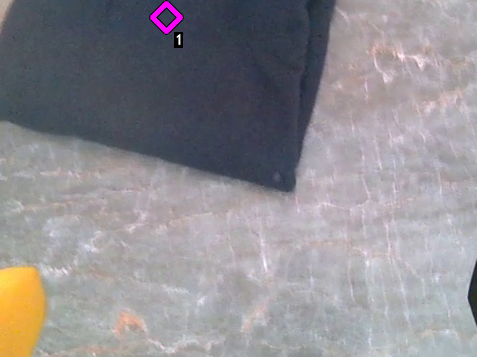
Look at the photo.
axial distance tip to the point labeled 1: 230 millimetres.
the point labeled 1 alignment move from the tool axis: 62 millimetres left and 3 millimetres up.
